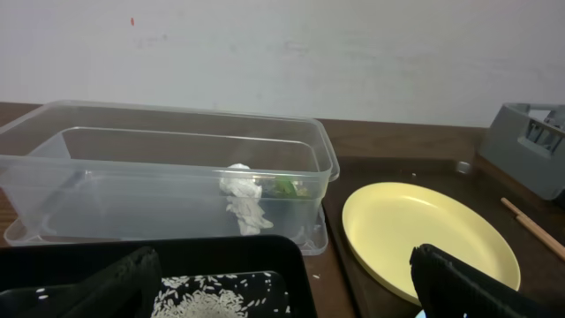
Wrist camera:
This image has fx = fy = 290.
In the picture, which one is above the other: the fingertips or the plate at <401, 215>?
the plate at <401, 215>
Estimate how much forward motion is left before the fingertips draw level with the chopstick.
approximately 8.0 inches
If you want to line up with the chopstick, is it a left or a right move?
right
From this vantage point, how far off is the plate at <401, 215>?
approximately 14.4 inches
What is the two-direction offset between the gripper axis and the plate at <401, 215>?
5.9 inches right, 6.0 inches down
